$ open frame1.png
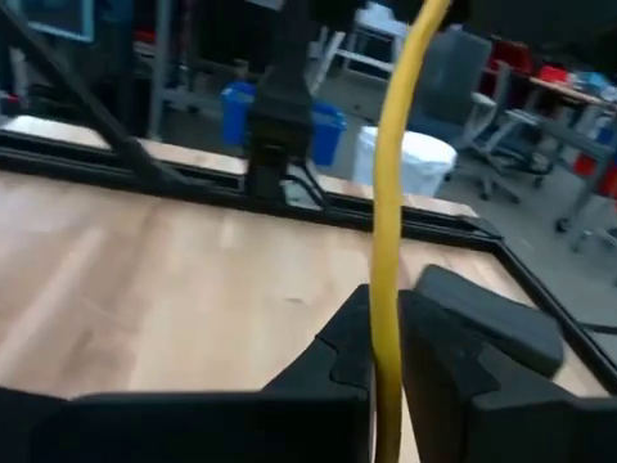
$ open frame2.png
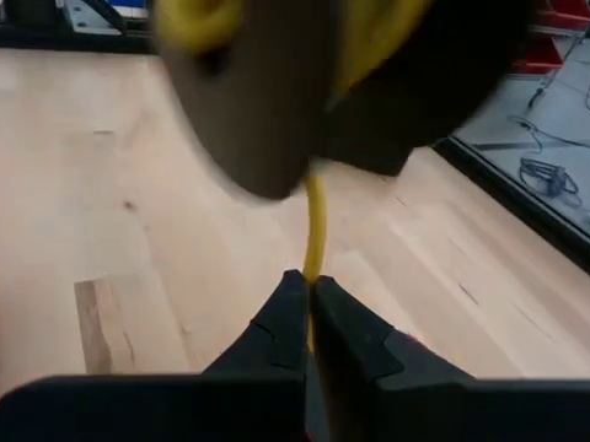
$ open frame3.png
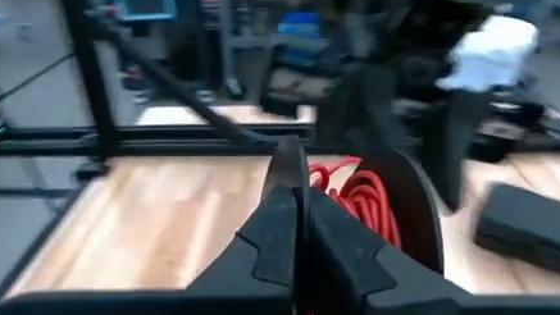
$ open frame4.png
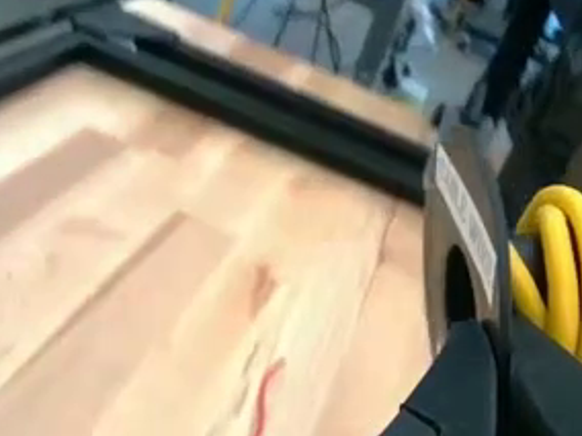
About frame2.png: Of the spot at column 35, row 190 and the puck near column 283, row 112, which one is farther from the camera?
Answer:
spot at column 35, row 190
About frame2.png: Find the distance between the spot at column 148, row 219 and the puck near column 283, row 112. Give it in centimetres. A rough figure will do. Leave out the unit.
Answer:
21
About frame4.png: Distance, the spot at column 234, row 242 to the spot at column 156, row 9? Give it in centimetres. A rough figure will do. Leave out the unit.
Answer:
31
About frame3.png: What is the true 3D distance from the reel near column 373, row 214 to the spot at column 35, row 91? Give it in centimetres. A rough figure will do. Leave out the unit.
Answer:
317
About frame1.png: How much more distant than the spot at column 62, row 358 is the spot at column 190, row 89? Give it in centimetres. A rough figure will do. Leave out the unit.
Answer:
219
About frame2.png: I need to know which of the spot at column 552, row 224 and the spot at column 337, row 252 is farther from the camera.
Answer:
spot at column 552, row 224
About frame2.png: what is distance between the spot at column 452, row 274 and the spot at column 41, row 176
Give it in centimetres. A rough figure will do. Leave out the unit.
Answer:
29
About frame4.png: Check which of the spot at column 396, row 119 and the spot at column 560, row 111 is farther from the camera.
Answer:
spot at column 396, row 119
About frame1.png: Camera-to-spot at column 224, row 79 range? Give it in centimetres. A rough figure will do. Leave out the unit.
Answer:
274
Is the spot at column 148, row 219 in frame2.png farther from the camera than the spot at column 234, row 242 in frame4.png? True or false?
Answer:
false
